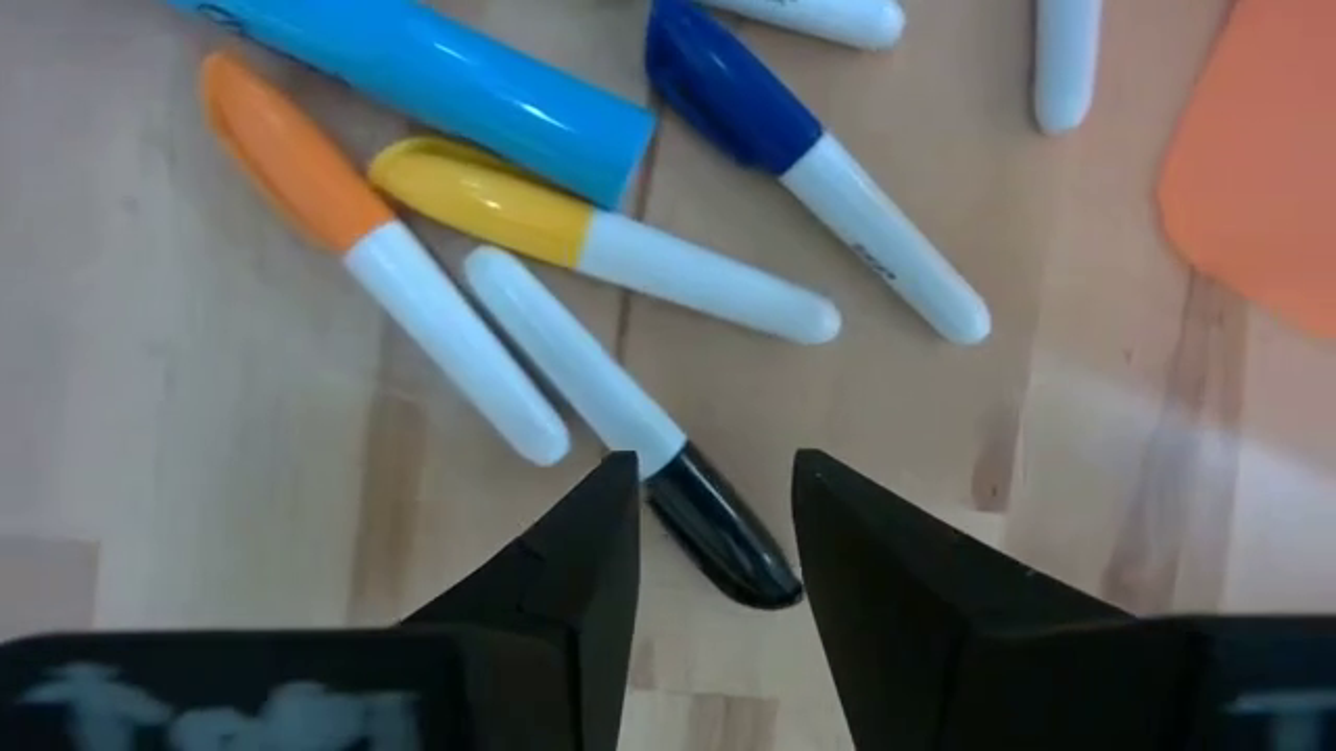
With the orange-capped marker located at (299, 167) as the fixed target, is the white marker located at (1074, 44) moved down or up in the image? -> down
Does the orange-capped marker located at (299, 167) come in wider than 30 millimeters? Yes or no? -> No
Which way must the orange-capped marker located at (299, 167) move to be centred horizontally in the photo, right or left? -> right
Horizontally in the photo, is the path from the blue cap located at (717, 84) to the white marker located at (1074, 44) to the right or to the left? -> right
